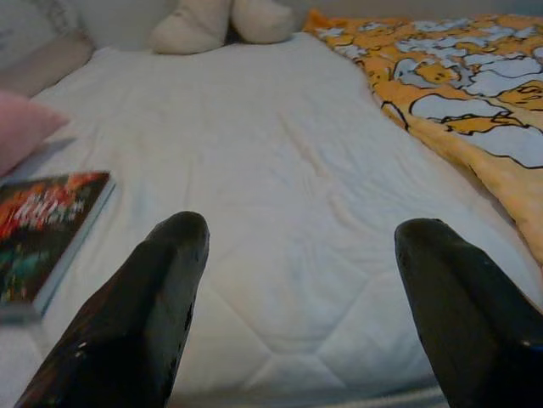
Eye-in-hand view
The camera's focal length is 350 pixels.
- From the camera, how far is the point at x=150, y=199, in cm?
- 42.0 centimeters
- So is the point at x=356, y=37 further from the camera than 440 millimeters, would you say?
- yes
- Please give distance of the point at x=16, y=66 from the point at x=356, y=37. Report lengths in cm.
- 92.8 centimeters
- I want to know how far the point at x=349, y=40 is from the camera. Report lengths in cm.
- 104.2 centimeters
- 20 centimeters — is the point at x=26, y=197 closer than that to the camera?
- no
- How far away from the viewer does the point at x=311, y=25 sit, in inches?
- 50.5 inches
